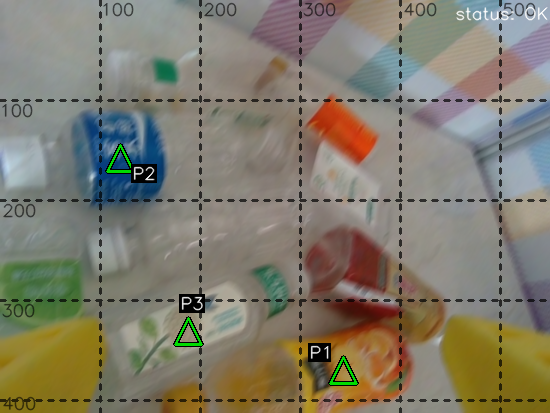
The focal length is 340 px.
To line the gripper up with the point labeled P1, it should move 0.05 m right and 0.14 m down.
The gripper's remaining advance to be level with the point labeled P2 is 0.14 m.
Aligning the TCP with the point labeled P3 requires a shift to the left.
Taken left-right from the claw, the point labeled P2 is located 0.09 m left.
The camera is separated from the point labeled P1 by 0.25 m.
